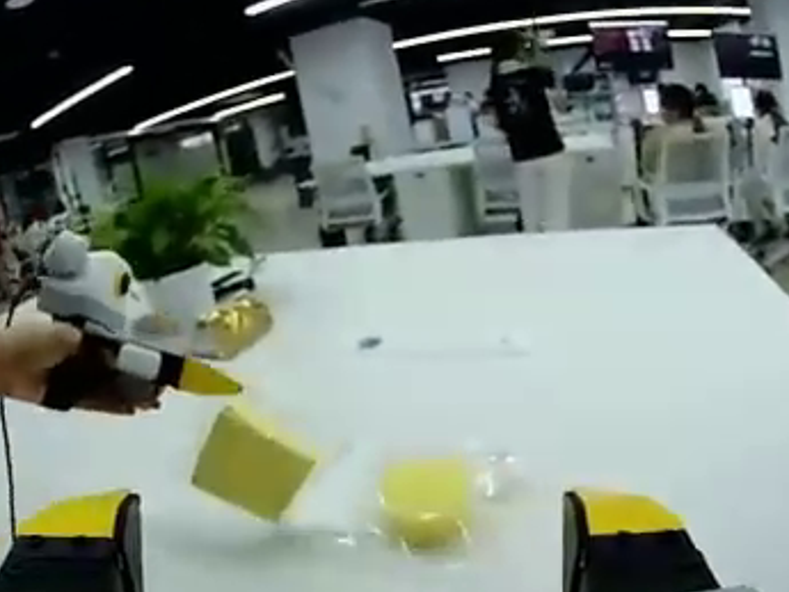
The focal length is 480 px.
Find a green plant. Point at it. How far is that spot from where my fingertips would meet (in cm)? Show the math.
Where the fingertips would meet: pixel (391, 483), depth: about 12.8 cm
Green plant: pixel (181, 225), depth: about 89.6 cm
Ahead = object depth - fingertip depth = 89.6 - 12.8 = 76.8 cm
Right of the fingertips: about -34.0 cm
Down from the fingertips: about -17.5 cm
Distance = sqrt(ahead^2 + right^2 + down^2) = sqrt(76.8^2 + (-34.0)^2 + (-17.5)^2) = 85.8 cm
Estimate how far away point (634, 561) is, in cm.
6.6
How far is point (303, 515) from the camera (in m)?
0.414
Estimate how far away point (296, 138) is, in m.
5.626
